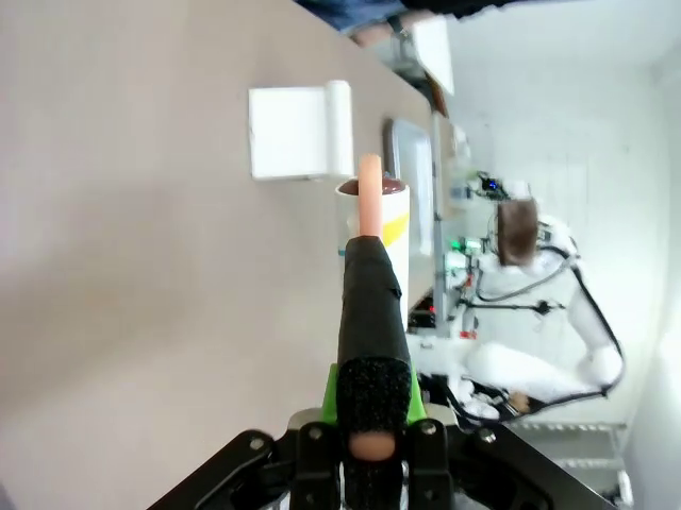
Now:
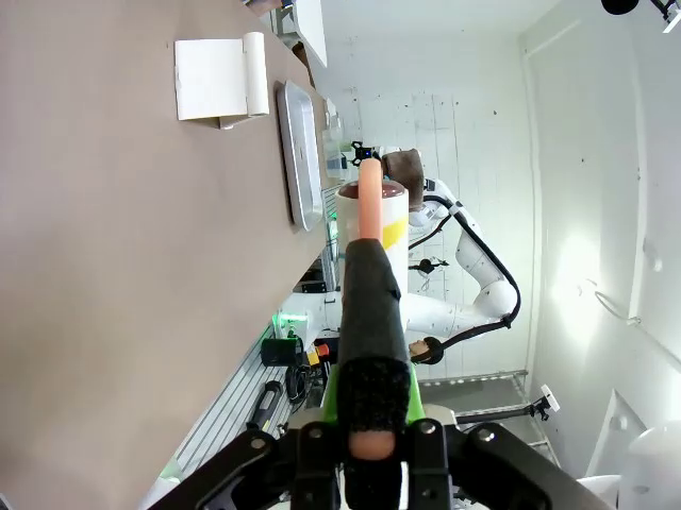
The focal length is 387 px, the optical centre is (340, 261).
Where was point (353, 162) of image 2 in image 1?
[477, 192]
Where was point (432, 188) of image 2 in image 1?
[549, 239]
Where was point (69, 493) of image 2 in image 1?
out of view
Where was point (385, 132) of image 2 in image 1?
[515, 161]
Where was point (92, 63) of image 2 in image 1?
[142, 129]
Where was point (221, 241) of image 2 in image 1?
[298, 298]
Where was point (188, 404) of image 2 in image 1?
hidden
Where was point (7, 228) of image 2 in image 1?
[45, 306]
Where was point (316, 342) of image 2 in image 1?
hidden
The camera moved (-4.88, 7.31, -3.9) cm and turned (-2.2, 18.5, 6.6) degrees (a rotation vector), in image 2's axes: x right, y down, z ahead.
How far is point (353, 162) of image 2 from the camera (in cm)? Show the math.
In image 1: (477, 192)
Lens distortion: too large to triangulate
Depth by eye: about 233.6 cm
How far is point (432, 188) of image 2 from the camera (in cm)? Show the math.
In image 1: (549, 239)
Lens distortion: too large to triangulate
Depth by eye: about 118.5 cm
